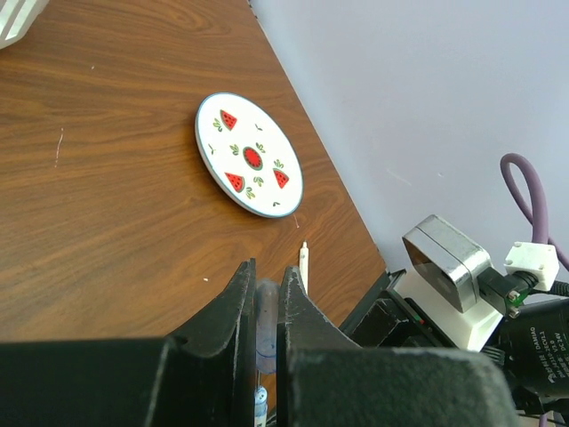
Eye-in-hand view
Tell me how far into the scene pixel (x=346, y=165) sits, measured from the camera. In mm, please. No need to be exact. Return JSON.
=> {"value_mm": 804}
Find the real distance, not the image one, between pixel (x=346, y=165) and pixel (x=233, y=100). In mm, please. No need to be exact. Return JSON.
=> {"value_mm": 350}
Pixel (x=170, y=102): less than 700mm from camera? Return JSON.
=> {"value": true}
